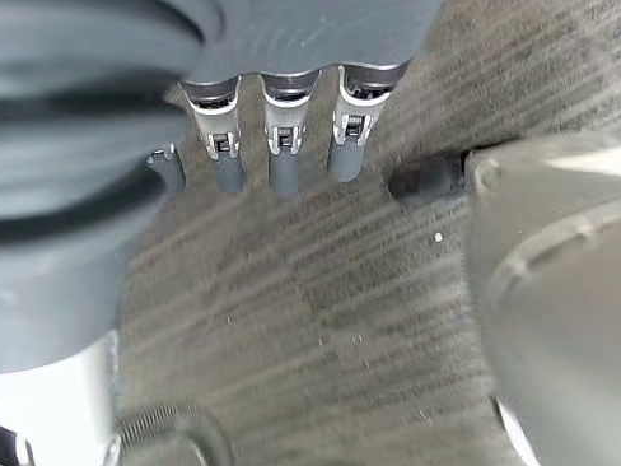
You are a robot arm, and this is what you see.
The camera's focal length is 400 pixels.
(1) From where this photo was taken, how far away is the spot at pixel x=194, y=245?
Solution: 70.6 cm.
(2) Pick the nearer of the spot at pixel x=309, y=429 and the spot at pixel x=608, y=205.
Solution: The spot at pixel x=608, y=205.
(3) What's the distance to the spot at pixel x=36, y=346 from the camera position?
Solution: 5.7 cm.
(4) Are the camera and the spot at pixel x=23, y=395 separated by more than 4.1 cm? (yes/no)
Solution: Yes.
